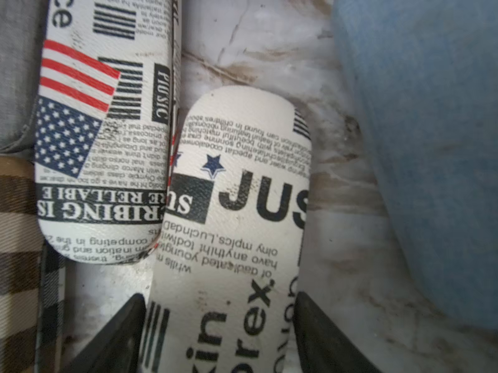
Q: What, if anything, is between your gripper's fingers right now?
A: A rounded, elongated case-like object with a newspaper-style print is between my fingers.
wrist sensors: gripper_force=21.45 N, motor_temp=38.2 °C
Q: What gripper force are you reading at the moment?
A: 21.45 N
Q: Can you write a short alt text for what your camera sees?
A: Two rounded objects printed with newspaper text lie on a marbled surface, with plaid and grey fabric on the left and a blurry pale blue item on the right.
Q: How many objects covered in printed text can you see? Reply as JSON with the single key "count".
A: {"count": 2}
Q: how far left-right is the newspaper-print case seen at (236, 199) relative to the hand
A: Right: 0.6 centimetres
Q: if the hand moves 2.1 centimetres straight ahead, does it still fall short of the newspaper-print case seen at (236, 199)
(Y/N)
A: N
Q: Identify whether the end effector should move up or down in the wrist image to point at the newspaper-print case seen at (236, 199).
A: Up
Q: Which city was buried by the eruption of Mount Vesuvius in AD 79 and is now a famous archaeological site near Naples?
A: Pompeii was buried by that eruption, as was nearby Herculaneum.
